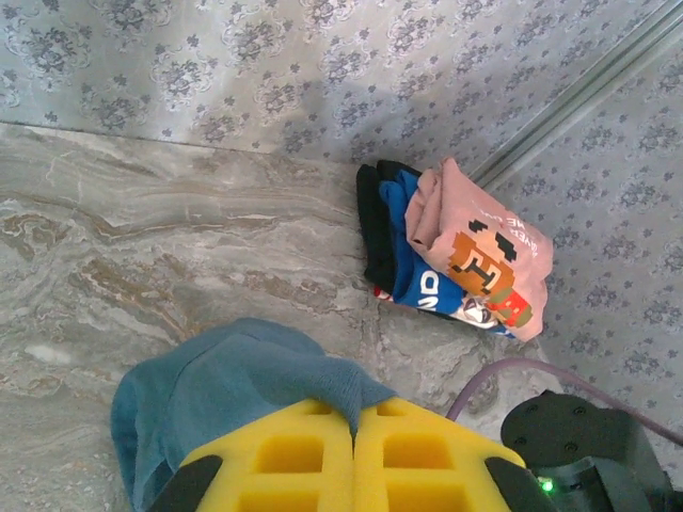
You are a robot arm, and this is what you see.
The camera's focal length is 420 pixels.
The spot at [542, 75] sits 64.0 centimeters from the camera.
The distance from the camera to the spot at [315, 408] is 8.0 centimeters.
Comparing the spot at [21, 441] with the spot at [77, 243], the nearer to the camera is the spot at [21, 441].
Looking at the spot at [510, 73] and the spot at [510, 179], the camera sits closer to the spot at [510, 73].
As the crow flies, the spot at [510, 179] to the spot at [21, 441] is 81.4 centimeters.
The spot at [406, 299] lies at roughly 49.8 centimeters from the camera.
